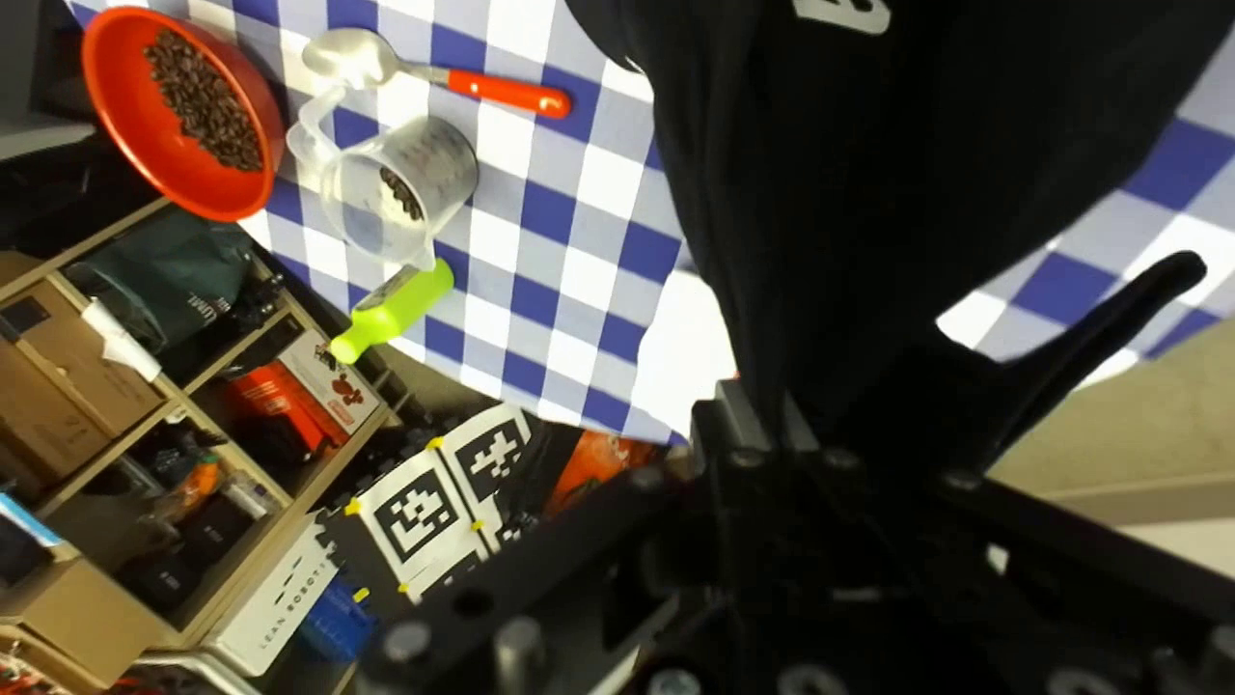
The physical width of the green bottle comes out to 3.8 centimetres.
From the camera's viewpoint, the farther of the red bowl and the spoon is the red bowl.
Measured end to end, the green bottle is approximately 11.9 centimetres.
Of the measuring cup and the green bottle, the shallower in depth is the measuring cup.
